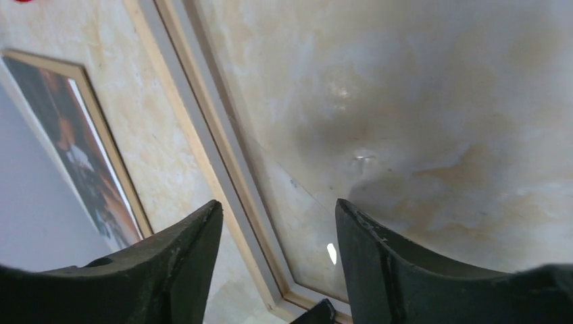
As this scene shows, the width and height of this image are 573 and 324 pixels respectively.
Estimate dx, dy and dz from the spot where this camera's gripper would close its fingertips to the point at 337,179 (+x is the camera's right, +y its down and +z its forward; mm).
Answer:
(30, -13, 0)

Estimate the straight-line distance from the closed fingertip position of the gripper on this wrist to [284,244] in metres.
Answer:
0.071

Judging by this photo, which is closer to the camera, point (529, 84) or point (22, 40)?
point (529, 84)

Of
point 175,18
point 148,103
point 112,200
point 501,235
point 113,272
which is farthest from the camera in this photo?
point 112,200

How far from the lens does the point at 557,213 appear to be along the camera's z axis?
0.096m

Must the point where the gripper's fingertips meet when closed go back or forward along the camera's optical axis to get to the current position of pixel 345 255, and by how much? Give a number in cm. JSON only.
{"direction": "back", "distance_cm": 1.8}

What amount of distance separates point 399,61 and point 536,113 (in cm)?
4.5

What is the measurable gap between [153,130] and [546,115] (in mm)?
261

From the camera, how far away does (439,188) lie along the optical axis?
11.7 centimetres

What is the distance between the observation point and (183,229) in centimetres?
10.0

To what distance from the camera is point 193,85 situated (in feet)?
0.568

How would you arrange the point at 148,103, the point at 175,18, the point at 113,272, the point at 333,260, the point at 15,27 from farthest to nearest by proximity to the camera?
1. the point at 15,27
2. the point at 148,103
3. the point at 333,260
4. the point at 175,18
5. the point at 113,272

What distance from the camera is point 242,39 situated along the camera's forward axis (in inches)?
5.73

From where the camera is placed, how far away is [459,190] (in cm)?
11.3

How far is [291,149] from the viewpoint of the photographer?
0.526 ft

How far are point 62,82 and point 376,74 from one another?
1.253ft

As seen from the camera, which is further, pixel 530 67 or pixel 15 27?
pixel 15 27

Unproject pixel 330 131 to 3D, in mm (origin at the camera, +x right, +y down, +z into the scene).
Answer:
(21, -15, 138)

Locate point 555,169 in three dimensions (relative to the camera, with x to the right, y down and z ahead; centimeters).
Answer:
(8.4, 0.2, 9.0)

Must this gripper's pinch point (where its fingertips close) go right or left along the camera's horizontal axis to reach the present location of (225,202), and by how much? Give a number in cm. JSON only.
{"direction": "left", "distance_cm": 3.7}

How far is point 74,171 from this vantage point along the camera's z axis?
0.544 metres

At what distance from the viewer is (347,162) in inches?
5.53

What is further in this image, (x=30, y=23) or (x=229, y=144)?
(x=30, y=23)

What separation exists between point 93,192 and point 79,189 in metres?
0.104

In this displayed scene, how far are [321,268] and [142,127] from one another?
0.203 metres

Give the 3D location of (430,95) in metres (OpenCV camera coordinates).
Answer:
(0.051, -0.024, 0.104)

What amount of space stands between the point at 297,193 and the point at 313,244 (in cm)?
3.8
